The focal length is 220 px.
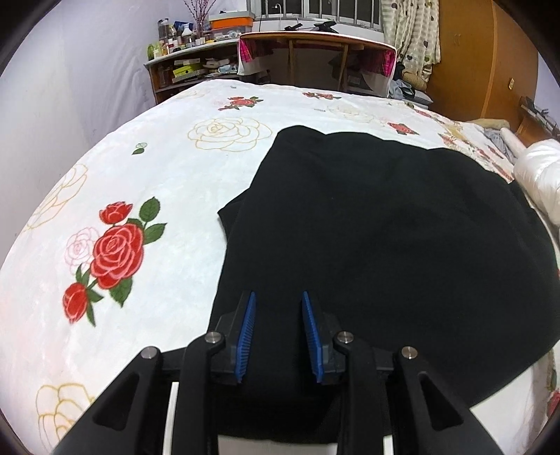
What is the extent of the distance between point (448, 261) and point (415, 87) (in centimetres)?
163.3

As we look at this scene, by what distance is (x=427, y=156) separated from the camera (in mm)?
206

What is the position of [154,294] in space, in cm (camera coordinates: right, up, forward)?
(-11.8, -5.2, 17.9)

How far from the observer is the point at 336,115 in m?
0.516

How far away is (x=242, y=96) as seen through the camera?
631mm

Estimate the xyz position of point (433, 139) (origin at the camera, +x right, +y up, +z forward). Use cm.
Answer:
(49.1, 31.9, 49.0)

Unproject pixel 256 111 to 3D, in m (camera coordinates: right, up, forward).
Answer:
(-0.056, 0.349, 0.508)

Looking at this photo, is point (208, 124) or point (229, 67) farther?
point (229, 67)

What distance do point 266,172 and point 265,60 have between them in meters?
1.512

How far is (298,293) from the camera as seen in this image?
12.2cm

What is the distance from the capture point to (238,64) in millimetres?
813

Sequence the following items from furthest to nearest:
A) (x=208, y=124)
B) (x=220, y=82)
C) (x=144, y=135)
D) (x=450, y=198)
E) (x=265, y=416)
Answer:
(x=220, y=82) → (x=208, y=124) → (x=144, y=135) → (x=450, y=198) → (x=265, y=416)

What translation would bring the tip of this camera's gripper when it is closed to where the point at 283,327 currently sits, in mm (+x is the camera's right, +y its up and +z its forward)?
(4, -11, -24)

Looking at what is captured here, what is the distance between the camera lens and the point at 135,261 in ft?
0.652

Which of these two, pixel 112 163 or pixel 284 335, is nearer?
pixel 284 335

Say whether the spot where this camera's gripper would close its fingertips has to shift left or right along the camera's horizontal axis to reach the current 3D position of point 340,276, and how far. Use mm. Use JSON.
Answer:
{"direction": "right", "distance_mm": 40}

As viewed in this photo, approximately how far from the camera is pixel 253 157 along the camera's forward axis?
13.40 inches

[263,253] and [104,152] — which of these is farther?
[104,152]

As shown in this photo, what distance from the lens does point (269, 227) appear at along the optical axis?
6.07 inches

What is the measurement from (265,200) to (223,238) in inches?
3.17

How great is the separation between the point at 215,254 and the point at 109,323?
13.6cm

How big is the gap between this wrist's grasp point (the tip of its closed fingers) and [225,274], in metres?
0.035

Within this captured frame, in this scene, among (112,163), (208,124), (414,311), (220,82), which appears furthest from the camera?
(220,82)

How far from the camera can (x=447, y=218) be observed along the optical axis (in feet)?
0.481

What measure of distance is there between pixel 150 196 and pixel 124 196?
0.048 m

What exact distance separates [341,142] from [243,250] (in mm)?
181

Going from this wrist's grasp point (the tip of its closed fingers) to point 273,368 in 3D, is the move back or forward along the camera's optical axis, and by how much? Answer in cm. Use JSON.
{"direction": "back", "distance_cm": 4.0}
